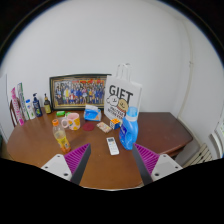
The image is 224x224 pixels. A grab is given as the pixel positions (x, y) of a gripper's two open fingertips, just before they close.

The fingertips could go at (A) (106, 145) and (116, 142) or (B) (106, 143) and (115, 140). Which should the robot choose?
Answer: A

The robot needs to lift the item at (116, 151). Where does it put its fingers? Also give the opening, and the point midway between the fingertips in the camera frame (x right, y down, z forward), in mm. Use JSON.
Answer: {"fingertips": [[107, 147], [117, 145]], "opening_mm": 66, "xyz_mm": [-1, 213, 505]}

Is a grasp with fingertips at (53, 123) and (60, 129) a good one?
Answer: Yes

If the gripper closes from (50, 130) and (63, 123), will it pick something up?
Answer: Yes

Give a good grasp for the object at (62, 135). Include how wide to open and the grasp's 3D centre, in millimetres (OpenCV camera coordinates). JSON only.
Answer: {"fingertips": [[51, 131], [63, 123]], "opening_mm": 76, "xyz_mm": [-258, 72, 345]}

